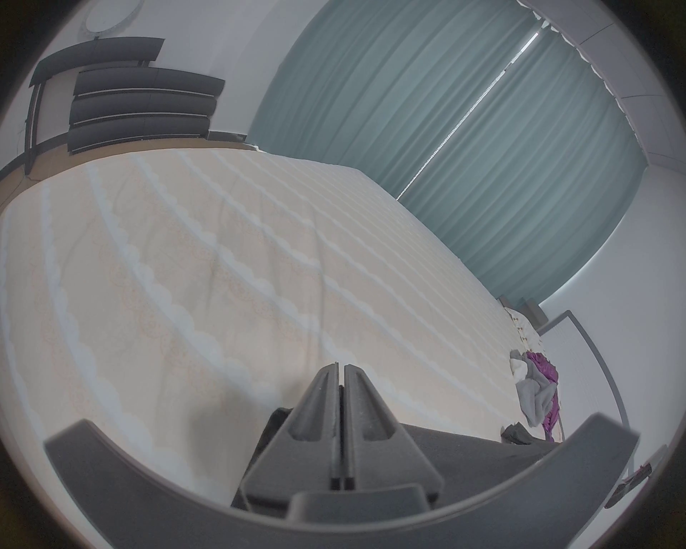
Q: Work out how far the surface at column 424, row 222 is from the surface at column 376, row 339. Measure in millimeters.
A: 1407 mm
Q: For this image, determine the depth of the surface at column 302, row 154. Measure in millimeters.
A: 1524 mm
Q: For this image, determine the depth of the surface at column 371, row 151. Measure in millimeters.
A: 1309 mm
Q: Guess how far the surface at column 289, row 292 is from the lens. Measure in millimeters.
A: 189 mm
Q: Does the surface at column 198, row 410 fall at a range of less than 37 mm from the camera? Answer yes or no.
A: no
Q: Any idea how far the surface at column 198, row 410 is from the surface at column 289, row 292 (millimeters)?
A: 132 mm
Q: Checking: how far is the surface at column 376, row 339 from my camera right now (millimeters)?
A: 215 mm
Q: Checking: how far is the surface at column 424, row 222 from my camera right now (millimeters)?
A: 1378 mm
